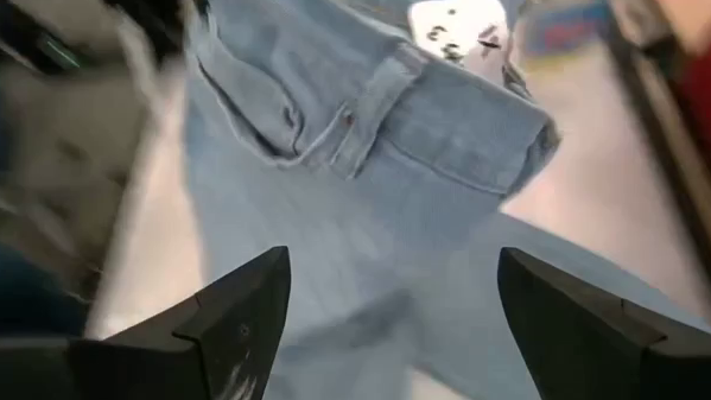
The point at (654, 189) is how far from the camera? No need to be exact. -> Estimated at 439 mm.
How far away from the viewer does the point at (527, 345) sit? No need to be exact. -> 90 mm or so.
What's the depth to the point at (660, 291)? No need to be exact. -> Roughly 394 mm.
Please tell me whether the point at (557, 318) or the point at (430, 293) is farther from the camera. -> The point at (430, 293), by depth.
